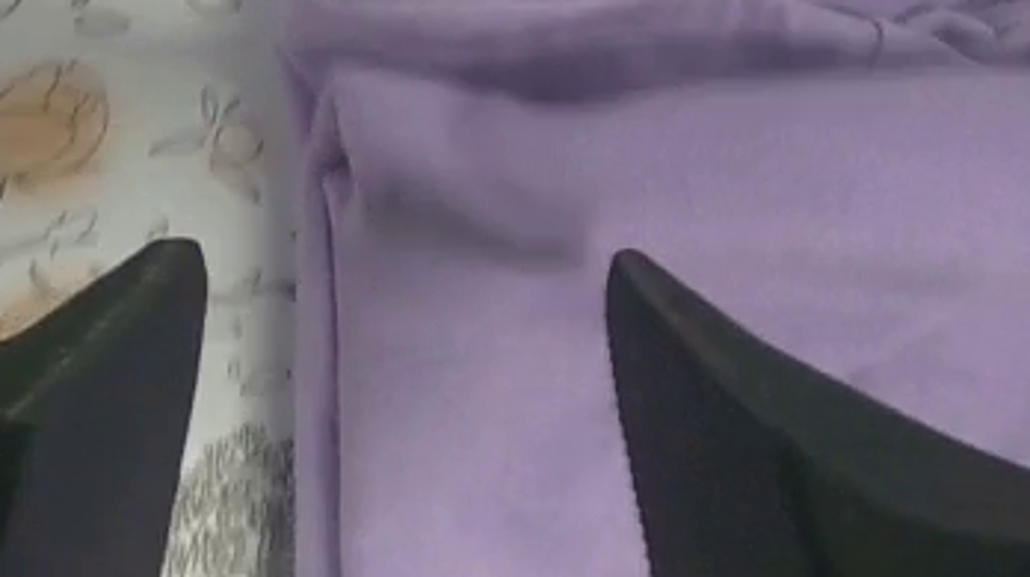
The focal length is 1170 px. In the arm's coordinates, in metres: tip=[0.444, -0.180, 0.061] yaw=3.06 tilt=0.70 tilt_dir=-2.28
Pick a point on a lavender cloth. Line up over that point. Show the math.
Lavender cloth: at (978, 161)
Spot straight below the gripper: (335, 221)
Offset right in the picture ≈ 0.127 m
Offset up in the picture ≈ -0.009 m, after correcting for the viewing angle (in raw pixels, the point is above the landing spot)
Picture right, in the arm's axes = (cos(yaw), sin(yaw)) = (cos(3.06), sin(3.06)) = (-0.997, 0.082)
Picture up, in the arm's axes = (-sin(yaw), cos(yaw)) = (-0.082, -0.997)
Move = offset right · picture right + offset up · picture up = 0.127 · (-0.997, 0.082) + (-0.009) · (-0.082, -0.997) = (-0.126, 0.019) m
Goal = tip + move = (0.444, -0.180) + (-0.126, 0.019) = (0.318, -0.161) m
Distance to move = √((-0.126)² + 0.019²) = 0.127 m
Lined up before moving (within 0.02 m)? 0.127 ≥ 0.02, so no
